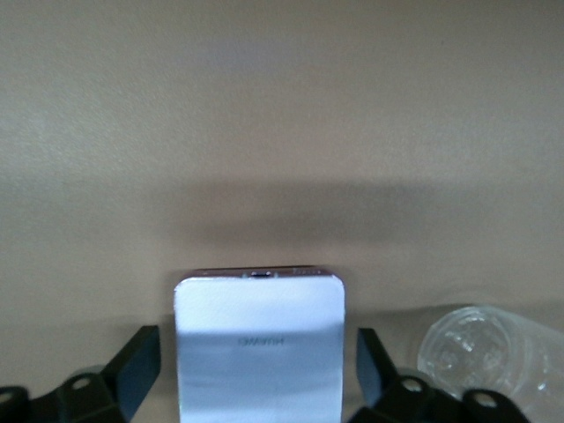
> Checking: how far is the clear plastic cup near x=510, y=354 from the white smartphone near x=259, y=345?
approximately 14.7 cm
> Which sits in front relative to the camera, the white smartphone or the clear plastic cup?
the white smartphone
